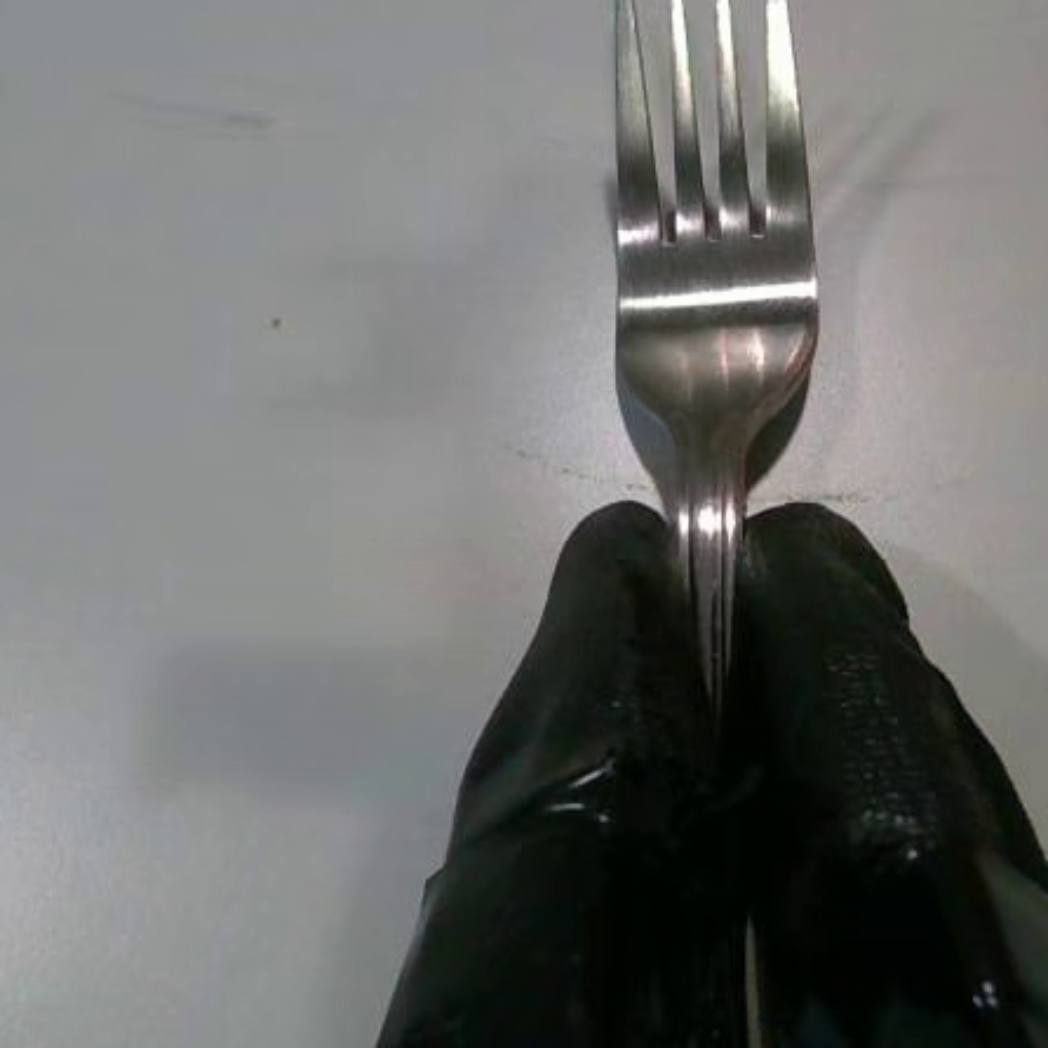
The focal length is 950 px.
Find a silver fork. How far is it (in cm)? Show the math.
Position in the image: (715, 344)
Edges: (619, 317), (816, 317)
Span in the image = 816 - 619 = 197 px
Physical span ≈ 2.4 cm
Depth = focal length · physical span / span in the image = 950 · 2.4 / 197 = 11.6 cm
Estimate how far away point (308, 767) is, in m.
0.098
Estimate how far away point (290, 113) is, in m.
0.136
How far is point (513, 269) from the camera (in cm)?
12.2
